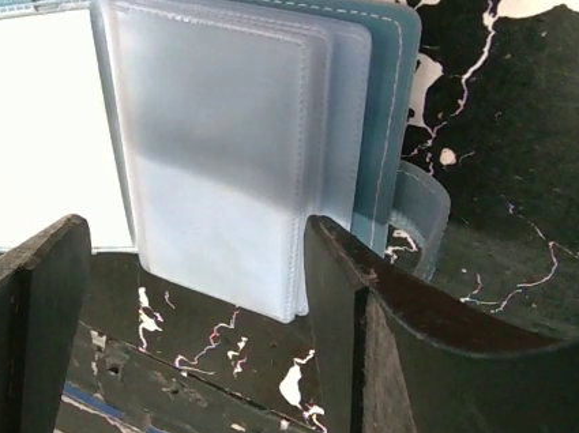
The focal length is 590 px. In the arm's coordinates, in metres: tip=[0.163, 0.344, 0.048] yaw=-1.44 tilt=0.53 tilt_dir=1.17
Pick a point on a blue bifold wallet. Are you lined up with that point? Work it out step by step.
Blue bifold wallet: pixel (168, 105)
Where the gripper would land: (226, 184)
Error right in the picture ≈ -0.017 m
Error up in the picture ≈ 0.021 m
Picture right, in the arm's axes = (cos(yaw), sin(yaw)) = (cos(-1.44), sin(-1.44)) = (0.130, -0.991)
Picture up, in the arm's axes = (-sin(yaw), cos(yaw)) = (0.991, 0.130)
Move = error right × picture right + error up × picture up = -0.017 × (0.130, -0.991) + 0.021 × (0.991, 0.130) = (0.019, 0.020) m
Target = tip + move = (0.163, 0.344) + (0.019, 0.020) = (0.182, 0.364) m
Distance to move = √(0.019² + 0.020²) = 0.028 m
Lined up (within 0.02 m)? 0.028 ≥ 0.02, so no
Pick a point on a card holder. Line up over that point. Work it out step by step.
Card holder: pixel (220, 81)
Where the gripper would land: (226, 184)
Error right in the picture ≈ -0.002 m
Error up in the picture ≈ 0.033 m
Picture right, in the arm's axes = (cos(yaw), sin(yaw)) = (cos(-1.44), sin(-1.44)) = (0.130, -0.991)
Picture up, in the arm's axes = (-sin(yaw), cos(yaw)) = (0.991, 0.130)
Move = error right × picture right + error up × picture up = -0.002 × (0.130, -0.991) + 0.033 × (0.991, 0.130) = (0.032, 0.006) m
Target = tip + move = (0.163, 0.344) + (0.032, 0.006) = (0.195, 0.350) m
Distance to move = √(0.032² + 0.006²) = 0.033 m
Lined up before moving (within 0.02 m)? 0.033 ≥ 0.02, so no
